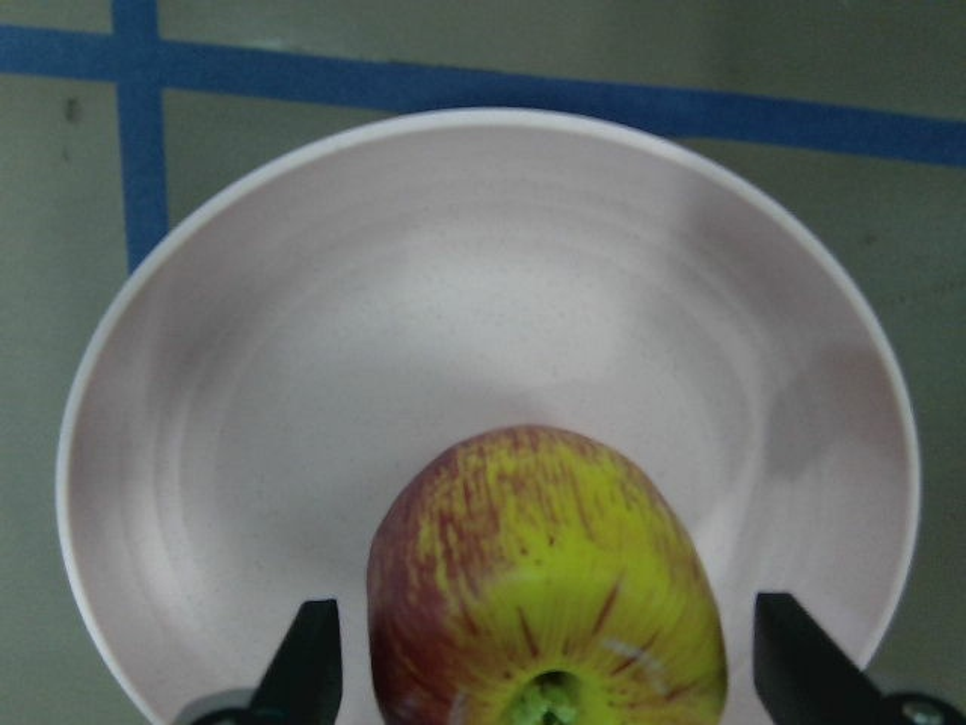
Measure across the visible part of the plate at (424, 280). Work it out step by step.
Real size ≈ 18.6 cm
Edge pixels: (65, 416), (912, 416)
Size in pixels = 912 - 65 = 847 px
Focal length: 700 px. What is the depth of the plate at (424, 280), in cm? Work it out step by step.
Depth = focal length * real size / size in pixels = 700 * 18.6 / 847 = 15.4 cm
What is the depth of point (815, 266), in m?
0.147
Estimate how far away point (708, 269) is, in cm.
15.9
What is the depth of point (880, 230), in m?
0.166
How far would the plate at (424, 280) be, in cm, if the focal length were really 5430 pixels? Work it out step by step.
Depth = focal length * real size / size in pixels = 5430 * 18.6 / 847 = 119.2 cm
